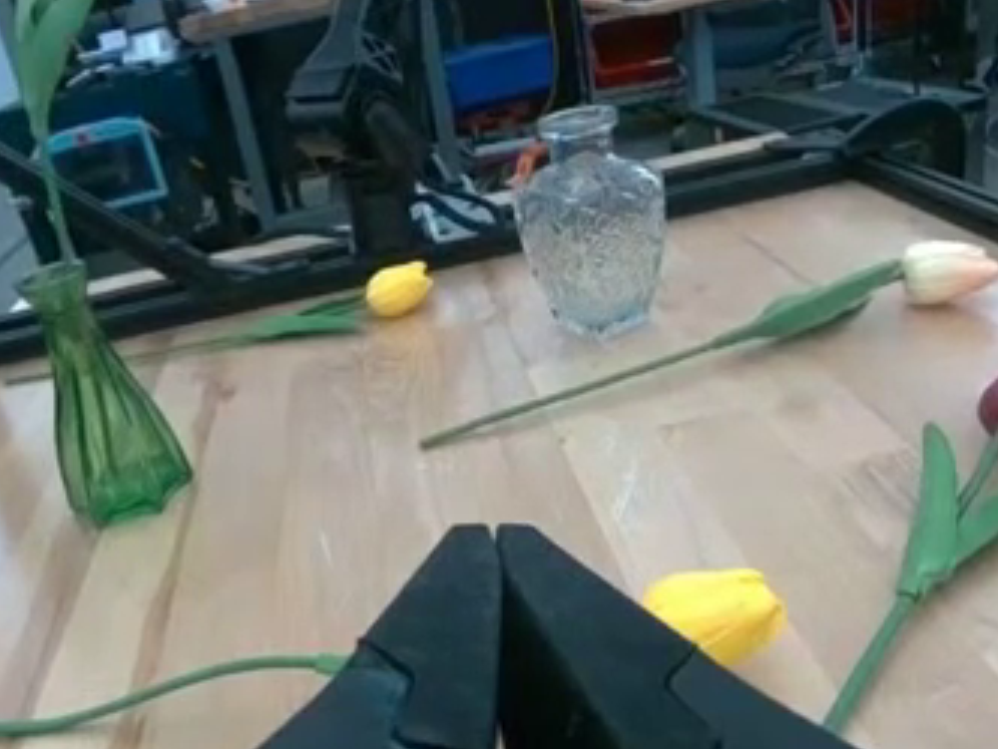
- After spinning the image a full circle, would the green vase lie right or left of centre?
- left
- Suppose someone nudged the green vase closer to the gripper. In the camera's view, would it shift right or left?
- right
